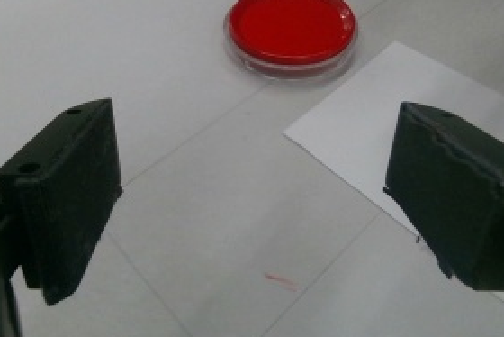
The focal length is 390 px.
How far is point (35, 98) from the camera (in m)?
0.23
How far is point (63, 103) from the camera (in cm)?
22.1
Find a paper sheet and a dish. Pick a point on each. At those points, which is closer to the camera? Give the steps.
Paper sheet: pixel (359, 137), depth: about 20.0 cm
Dish: pixel (292, 31), depth: about 23.2 cm
Compare the depths: 20.0 < 23.2
Answer: paper sheet
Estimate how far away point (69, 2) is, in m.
0.28
